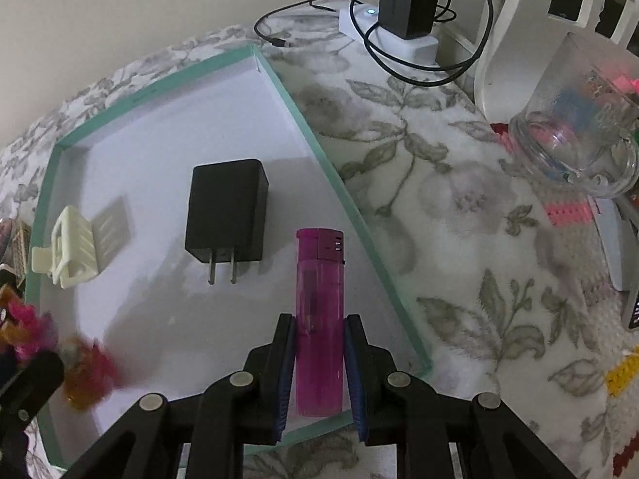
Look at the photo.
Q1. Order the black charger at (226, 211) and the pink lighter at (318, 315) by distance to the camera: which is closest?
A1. The pink lighter is the nearer one.

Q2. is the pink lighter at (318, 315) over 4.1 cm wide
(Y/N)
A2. N.

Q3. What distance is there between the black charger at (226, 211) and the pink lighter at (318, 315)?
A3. That's roughly 7.2 cm.

